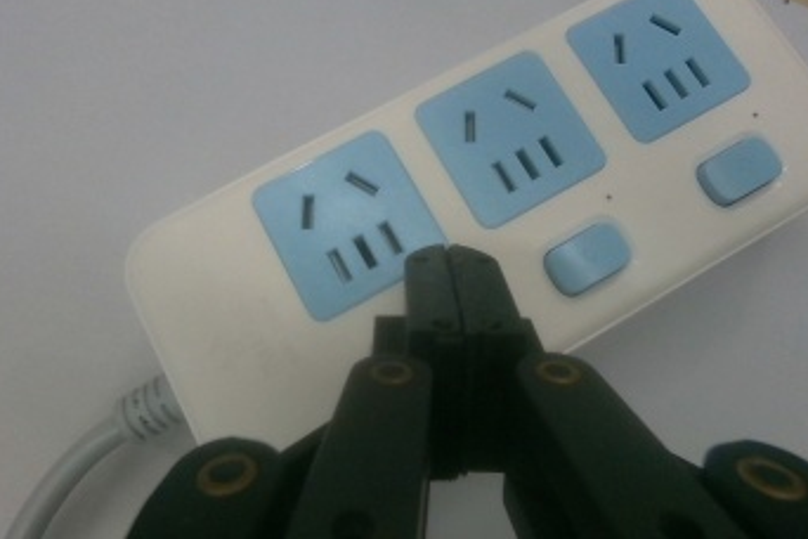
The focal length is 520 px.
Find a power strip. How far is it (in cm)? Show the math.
Location: (492, 195)
Edges: (172, 382), (799, 62)
Apparent span = sqrt((799 - 172)^2 + (382 - 62)^2) = 704 px
True span ≈ 16.2 cm
Depth = focal length * true span / apparent span = 520 * 16.2 / 704 = 12.0 cm
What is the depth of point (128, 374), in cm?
13.7
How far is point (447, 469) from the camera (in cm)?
8.1
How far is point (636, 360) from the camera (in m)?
0.14
